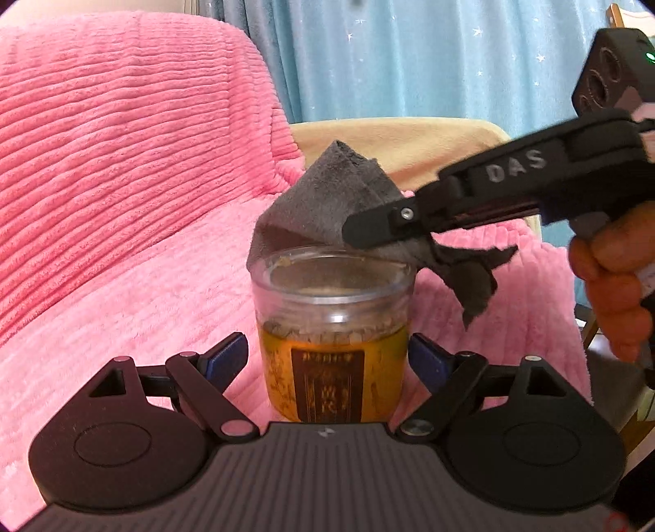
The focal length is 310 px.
[request] How far are the point at (x=494, y=413) and the point at (x=93, y=216) from each other?
1) 17 inches
2) 29 inches
[reply] 1
[request] How long would a straight line from the point at (x=294, y=362) to the point at (x=221, y=37) be?
1) 55 inches
2) 25 inches
3) 12 inches
[reply] 2
[request] Which lies at the greater depth: the point at (x=494, y=413) or the point at (x=294, y=362)?
1) the point at (x=494, y=413)
2) the point at (x=294, y=362)
[reply] 2
